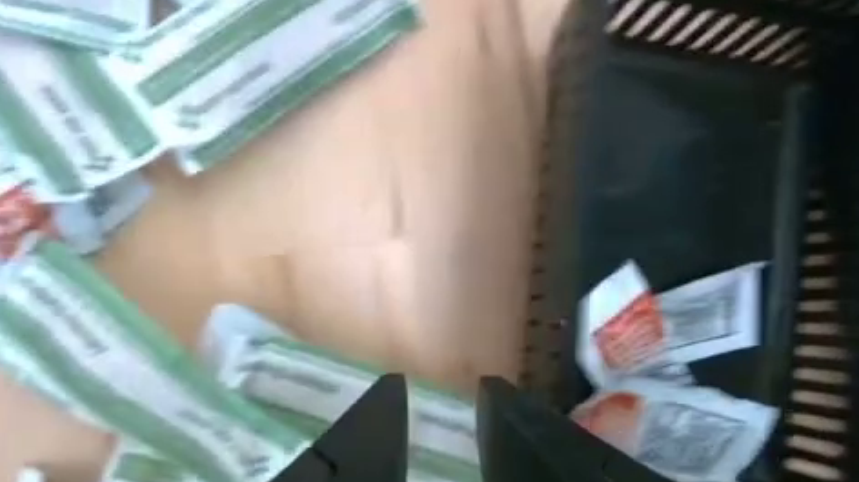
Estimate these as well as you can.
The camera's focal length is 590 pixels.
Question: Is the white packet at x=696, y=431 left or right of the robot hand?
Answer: right

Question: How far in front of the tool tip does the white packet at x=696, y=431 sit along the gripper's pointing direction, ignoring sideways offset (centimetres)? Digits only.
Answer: 4.5

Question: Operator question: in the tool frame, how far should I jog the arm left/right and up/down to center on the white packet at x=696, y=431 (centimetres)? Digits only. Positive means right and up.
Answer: 7.5, -3.7

